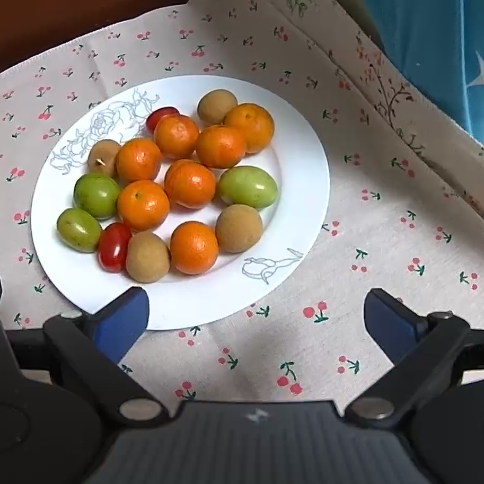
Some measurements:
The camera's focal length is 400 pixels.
Query: From this camera angle, which side of the orange at [195, 249] should you search to find the red tomato at [115, 237]: left or right?
Result: left
Query: Which side edge of the image, right or left, would the red tomato at [115, 237] reach first if pushed sideways along the shortest route out?
Result: left
